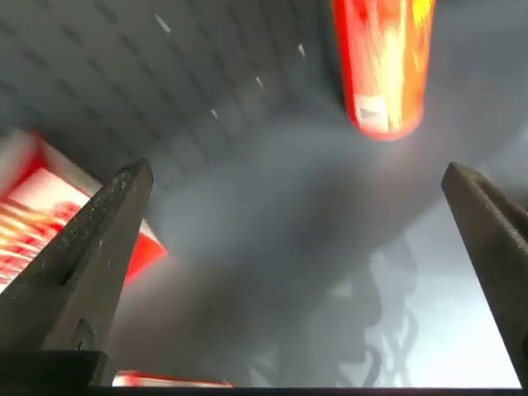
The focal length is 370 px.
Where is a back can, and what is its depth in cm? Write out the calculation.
Position in the image: (383, 53)
Opposite edges: (341, 61), (428, 61)
Size in the image = 428 - 341 = 87 px
Actual size ≈ 6.4 cm
Distance from the camera = focal length × actual size / size in the image = 370 × 6.4 / 87 = 27.2 cm
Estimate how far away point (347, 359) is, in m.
0.252
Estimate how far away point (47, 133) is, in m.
0.247
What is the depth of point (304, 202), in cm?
31.8
